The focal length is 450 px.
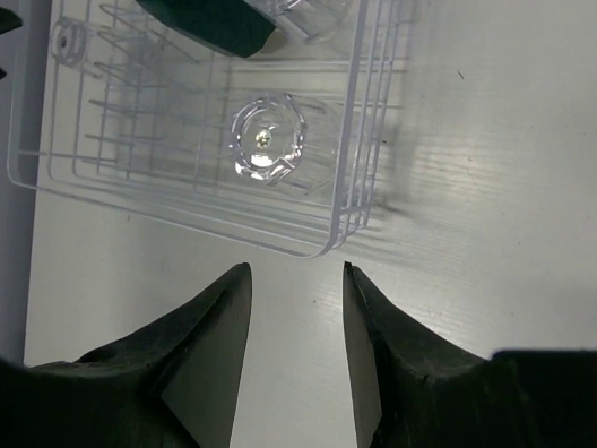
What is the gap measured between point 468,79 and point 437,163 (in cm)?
6.7

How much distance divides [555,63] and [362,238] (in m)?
0.194

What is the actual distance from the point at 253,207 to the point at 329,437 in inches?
8.97

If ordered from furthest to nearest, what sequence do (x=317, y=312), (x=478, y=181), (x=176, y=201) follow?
(x=176, y=201) > (x=317, y=312) > (x=478, y=181)

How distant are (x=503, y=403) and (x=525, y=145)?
1.065 ft

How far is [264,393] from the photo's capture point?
448 mm

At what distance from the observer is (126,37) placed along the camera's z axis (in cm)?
54.7

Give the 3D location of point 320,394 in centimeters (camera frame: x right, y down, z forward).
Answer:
(2.1, 15.7, 41.1)

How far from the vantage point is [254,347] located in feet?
1.482

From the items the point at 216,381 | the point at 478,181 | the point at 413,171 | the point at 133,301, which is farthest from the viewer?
the point at 133,301

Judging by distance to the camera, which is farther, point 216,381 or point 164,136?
point 164,136

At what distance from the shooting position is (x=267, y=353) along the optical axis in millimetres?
444

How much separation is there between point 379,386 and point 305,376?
0.371 meters

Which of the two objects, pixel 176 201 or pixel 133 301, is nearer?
pixel 176 201

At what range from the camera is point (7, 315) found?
706 mm

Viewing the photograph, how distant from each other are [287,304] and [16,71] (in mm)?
548

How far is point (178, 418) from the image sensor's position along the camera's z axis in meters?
0.074

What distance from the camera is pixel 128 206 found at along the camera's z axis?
0.555 m

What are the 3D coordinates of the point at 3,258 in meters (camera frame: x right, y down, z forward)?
(-0.451, 0.053, 0.688)

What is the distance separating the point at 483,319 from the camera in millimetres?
331

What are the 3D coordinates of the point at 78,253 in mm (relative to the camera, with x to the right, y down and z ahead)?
(-302, 41, 617)

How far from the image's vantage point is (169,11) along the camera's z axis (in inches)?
13.21

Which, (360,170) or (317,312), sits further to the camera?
(317,312)
